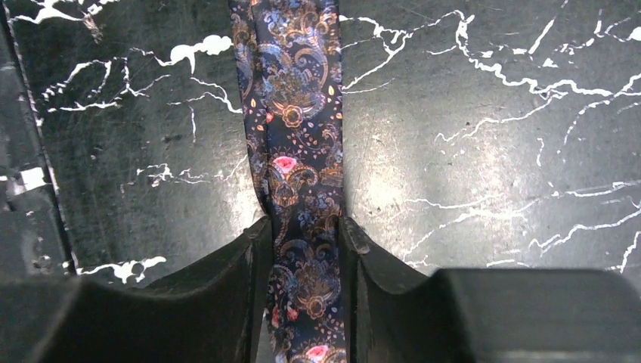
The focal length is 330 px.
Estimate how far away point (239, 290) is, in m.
0.079
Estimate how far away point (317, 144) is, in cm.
14.7
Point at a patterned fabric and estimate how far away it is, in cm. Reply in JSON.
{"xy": [286, 29], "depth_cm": 13.5}
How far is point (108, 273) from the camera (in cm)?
16.2
